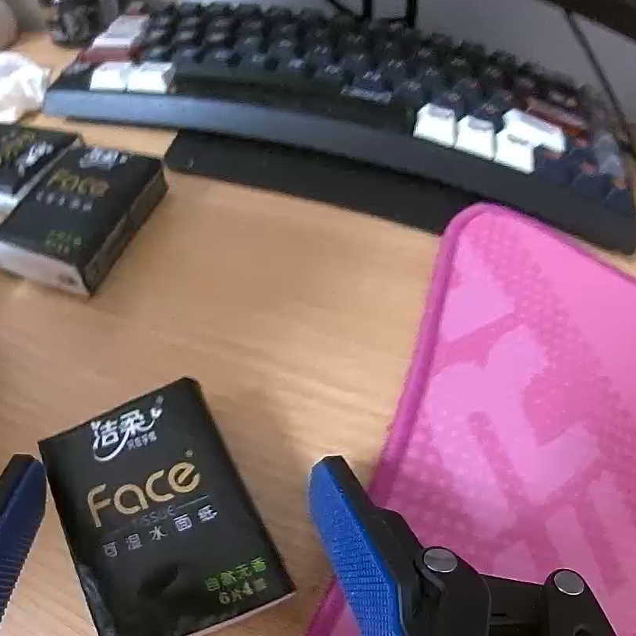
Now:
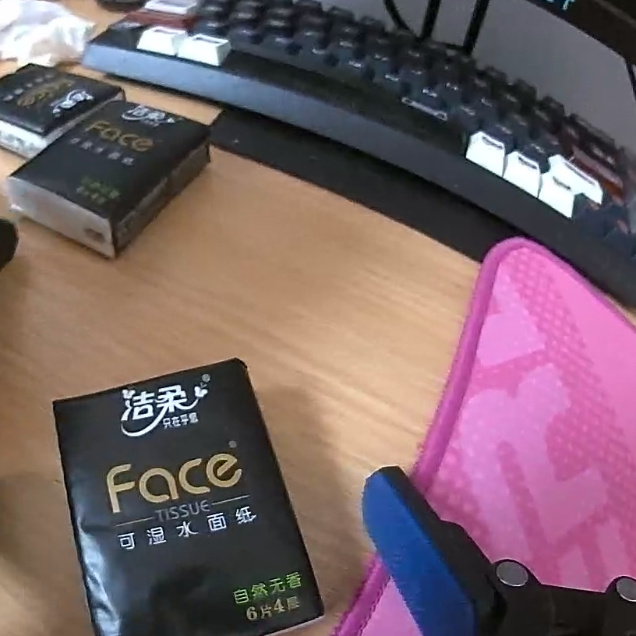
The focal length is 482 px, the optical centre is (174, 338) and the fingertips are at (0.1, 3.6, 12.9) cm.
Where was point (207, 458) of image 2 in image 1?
[168, 469]
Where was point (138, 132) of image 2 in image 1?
[95, 176]
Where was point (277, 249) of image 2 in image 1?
[237, 262]
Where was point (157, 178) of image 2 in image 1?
[116, 217]
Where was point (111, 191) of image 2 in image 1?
[75, 239]
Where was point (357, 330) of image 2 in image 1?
[322, 325]
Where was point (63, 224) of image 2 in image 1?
[39, 274]
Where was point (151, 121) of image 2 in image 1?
[105, 164]
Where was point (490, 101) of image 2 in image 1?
[437, 70]
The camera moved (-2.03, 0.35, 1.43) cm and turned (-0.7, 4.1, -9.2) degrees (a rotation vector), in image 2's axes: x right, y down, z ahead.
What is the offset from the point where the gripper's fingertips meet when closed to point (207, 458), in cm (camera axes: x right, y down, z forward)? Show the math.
Same point in image 1: (168, 469)
Lens distortion: small
Corrected for the turn = (168, 469) rotated by (0.7, -4.1, 9.2) degrees = (113, 458)
Shift in x = 113 − 207 = -94 px
Pixels from centre = 113 − 174 = -61 px
Depth = (focal length × move right − pixels from centre × move ahead) / shift = (482 × (-2.03) − (-61) × 1.43) / (-94) = (-978.46 − (-87.23)) / (-94) = -891.23 / (-94) = 9.5 cm
Right of the camera = (x − centre x) × depth / focal length = (207 − 174) × 9.5 / 482 = 0.7 cm
Down from the camera = (y − centre y) × depth / focal length = (458 − 338) × 9.5 / 482 = 2.4 cm
Offset = (right, down, depth) − fingertips = (0.7, 2.4, 9.5) − (0.1, 3.6, 12.9) = (0.6, -1.2, -3.4) cm
Would the fingertips close on that exact spot? no
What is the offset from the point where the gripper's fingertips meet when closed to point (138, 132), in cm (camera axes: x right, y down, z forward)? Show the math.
Same point in image 1: (95, 176)
Lens distortion: significant, but it mostly cancels in the depth
Corrected for the turn = (95, 176) rotated by (0.7, -4.1, 9.2) degrees = (87, 154)
Shift in x = 87 − 138 = -51 px
Pixels from centre = 87 − 174 = -87 px
Depth = (focal length × move right − pixels from centre × move ahead) / shift = (482 × (-2.03) − (-87) × 1.43) / (-51) = (-978.46 − (-124.41)) / (-51) = -854.05 / (-51) = 16.7 cm
Right of the camera ≈ -1.3 cm
Down from the camera ≈ -7.6 cm
Offset = (right, down, depth) − fingertips = (-1.3, -7.6, 16.7) − (0.1, 3.6, 12.9) = (-1.4, -11.2, 3.8) cm
Would the fingertips close on that exact spot? no
